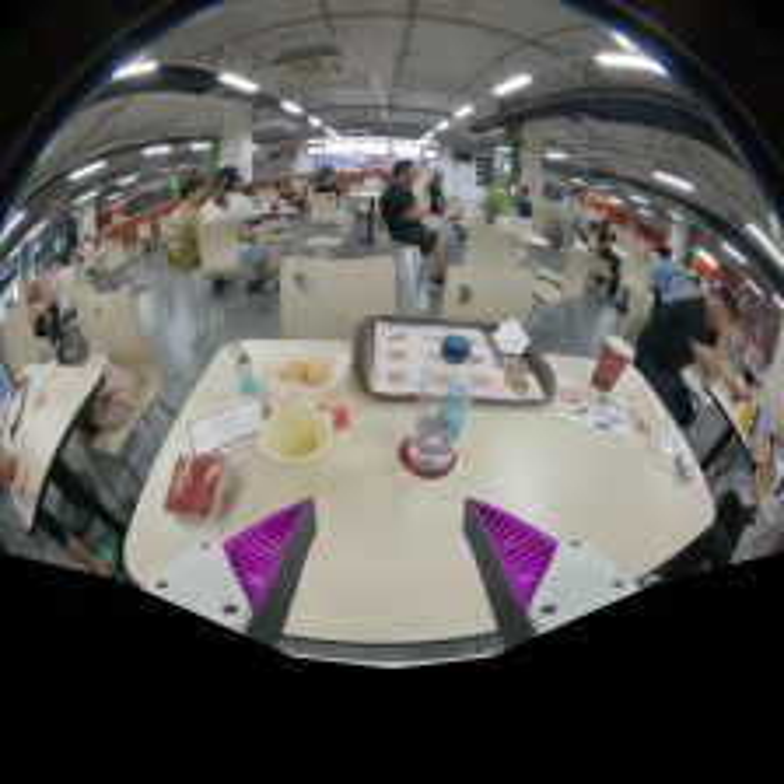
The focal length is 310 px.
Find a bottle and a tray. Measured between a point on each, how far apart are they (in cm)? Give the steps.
Bottle: pixel (446, 379), depth ~ 33.0 cm
Tray: pixel (533, 362), depth ~ 65.8 cm
Difference in the image plane ~ 27.3 cm
Depth difference = 65.8 - 33.0 = 32.8 cm
Straight-line distance = sqrt(difference in the image plane**2 + depth difference**2) = sqrt(27.3**2 + 32.8**2) = 42.7 cm
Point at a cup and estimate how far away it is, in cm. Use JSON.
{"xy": [617, 351], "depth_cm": 55.7}
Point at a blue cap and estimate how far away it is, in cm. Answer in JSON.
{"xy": [456, 348], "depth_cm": 31.7}
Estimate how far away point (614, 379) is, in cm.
59.5
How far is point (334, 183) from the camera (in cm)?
292.3
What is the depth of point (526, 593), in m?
0.071
